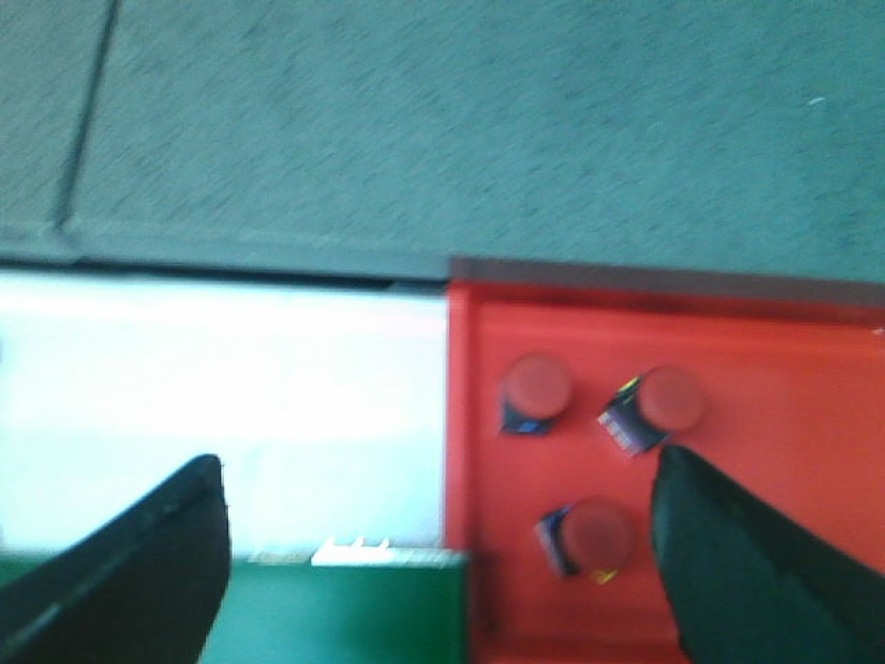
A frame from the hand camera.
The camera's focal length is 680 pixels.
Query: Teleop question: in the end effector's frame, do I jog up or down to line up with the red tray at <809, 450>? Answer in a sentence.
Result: It's down.
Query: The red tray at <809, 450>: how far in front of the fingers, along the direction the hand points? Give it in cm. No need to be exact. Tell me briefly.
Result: Approximately 29 cm.
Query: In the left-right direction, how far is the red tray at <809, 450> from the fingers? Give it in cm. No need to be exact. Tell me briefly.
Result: Approximately 24 cm to the right.
